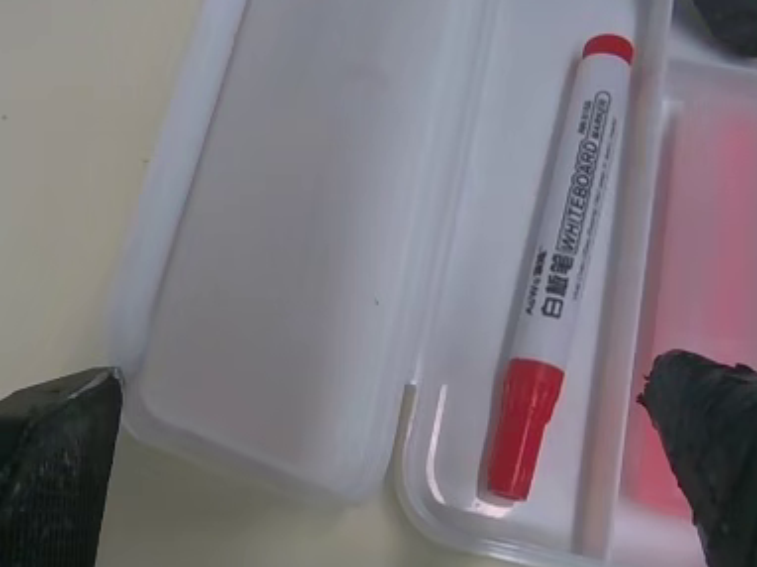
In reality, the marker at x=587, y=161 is 13 mm wide.
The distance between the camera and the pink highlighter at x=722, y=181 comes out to 214 mm.
